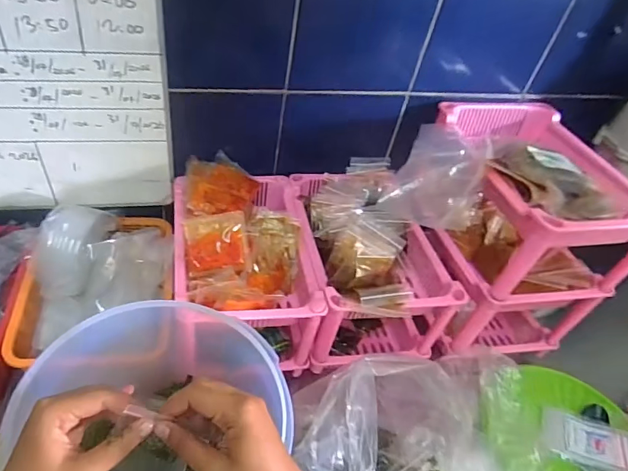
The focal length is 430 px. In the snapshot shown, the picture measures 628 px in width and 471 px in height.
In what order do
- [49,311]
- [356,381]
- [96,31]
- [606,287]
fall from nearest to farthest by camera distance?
[356,381]
[96,31]
[49,311]
[606,287]

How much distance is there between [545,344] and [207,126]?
0.677 meters

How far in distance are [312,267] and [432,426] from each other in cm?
27.8

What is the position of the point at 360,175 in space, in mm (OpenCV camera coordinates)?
(78, -106, 810)

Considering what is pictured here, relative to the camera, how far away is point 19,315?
565 millimetres

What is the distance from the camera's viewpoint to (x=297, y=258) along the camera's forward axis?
0.656m

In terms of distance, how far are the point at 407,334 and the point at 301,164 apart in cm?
36.0

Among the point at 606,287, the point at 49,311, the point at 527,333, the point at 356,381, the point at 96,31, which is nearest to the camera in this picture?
the point at 356,381

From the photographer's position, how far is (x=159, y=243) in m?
0.696

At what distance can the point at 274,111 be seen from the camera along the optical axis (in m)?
0.701

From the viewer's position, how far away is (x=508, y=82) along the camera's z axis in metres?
0.822

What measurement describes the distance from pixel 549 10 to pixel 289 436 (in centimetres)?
74.2

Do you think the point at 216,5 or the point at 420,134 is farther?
the point at 420,134

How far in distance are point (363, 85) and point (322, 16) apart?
125 mm

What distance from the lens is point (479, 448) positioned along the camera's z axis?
585mm

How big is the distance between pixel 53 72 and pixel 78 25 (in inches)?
2.88

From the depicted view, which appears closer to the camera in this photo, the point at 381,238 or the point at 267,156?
the point at 381,238

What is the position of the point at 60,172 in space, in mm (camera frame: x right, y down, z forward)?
(-410, -102, 647)

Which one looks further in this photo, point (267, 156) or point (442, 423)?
point (267, 156)

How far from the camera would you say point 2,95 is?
1.809 feet

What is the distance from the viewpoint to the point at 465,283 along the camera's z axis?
688 mm

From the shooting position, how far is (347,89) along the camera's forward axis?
0.720 m

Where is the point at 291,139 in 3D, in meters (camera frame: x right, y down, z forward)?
(-0.043, -0.159, 0.740)
